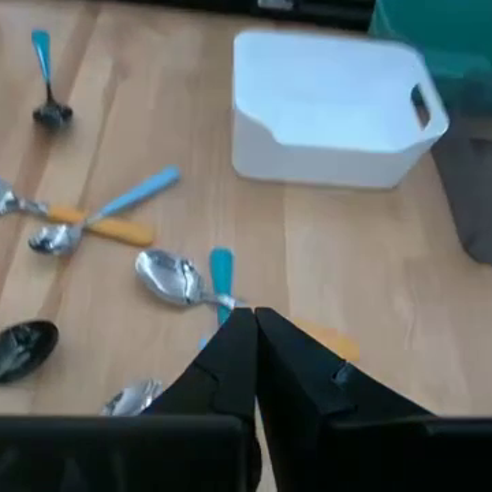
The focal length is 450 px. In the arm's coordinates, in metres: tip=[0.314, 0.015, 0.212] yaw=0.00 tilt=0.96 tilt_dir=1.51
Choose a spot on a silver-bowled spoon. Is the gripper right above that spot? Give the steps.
Silver-bowled spoon: pixel (178, 279)
Going straight down, the gripper lands at: (197, 465)
Gap right in the picture ≈ -0.018 m
Gap up in the picture ≈ 0.133 m
Picture right, in the arm's axes = (cos(yaw), sin(yaw)) = (cos(0.00), sin(0.00)) = (1.000, 0.000)
Picture up, in the arm's axes = (-sin(yaw), cos(yaw)) = (0.000, 1.000)
Move = gap right × picture right + gap up × picture up = -0.018 × (1.000, 0.000) + 0.133 × (0.000, 1.000) = (-0.018, 0.133) m
Goal = tip + move = (0.314, 0.015) + (-0.018, 0.133) = (0.296, 0.148) m
Distance to move = √((-0.018)² + 0.133²) = 0.134 m
Lined up (within 0.02 m)? 0.134 ≥ 0.02, so no
